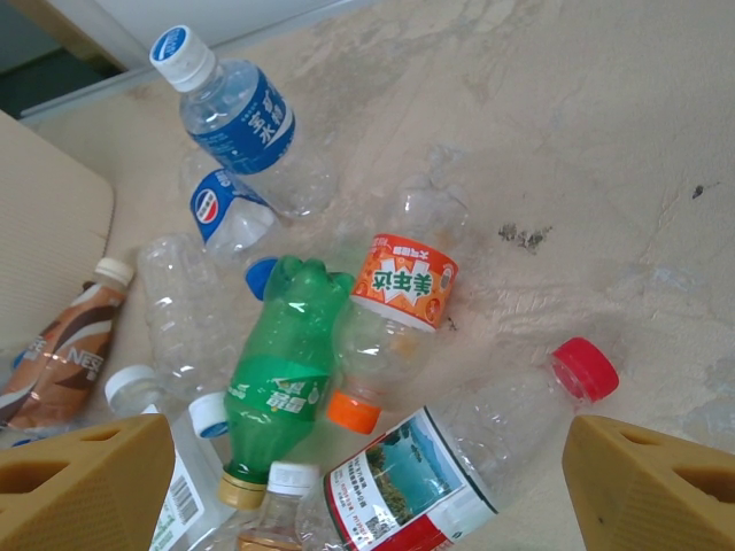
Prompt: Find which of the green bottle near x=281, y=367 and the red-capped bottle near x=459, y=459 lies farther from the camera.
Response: the green bottle

